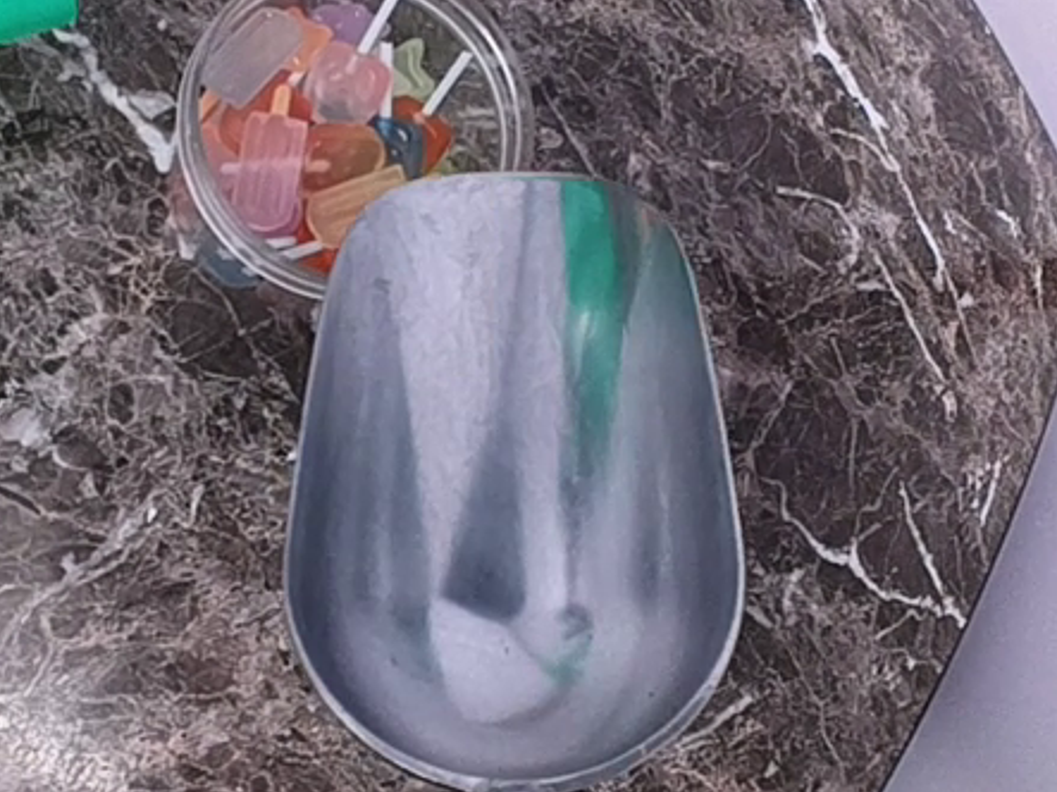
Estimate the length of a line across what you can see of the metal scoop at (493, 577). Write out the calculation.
Actual size ≈ 5.7 cm
Edge pixels: (287, 577), (740, 577)
Size in the image = 740 - 287 = 453 px
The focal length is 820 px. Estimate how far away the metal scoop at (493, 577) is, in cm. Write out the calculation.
Distance from the camera = focal length × actual size / size in the image = 820 × 5.7 / 453 = 10.3 cm
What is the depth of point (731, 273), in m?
0.302
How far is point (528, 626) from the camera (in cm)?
9.5
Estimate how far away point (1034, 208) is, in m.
0.417
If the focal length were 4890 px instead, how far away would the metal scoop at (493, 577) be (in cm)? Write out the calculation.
Distance from the camera = focal length × actual size / size in the image = 4890 × 5.7 / 453 = 61.5 cm
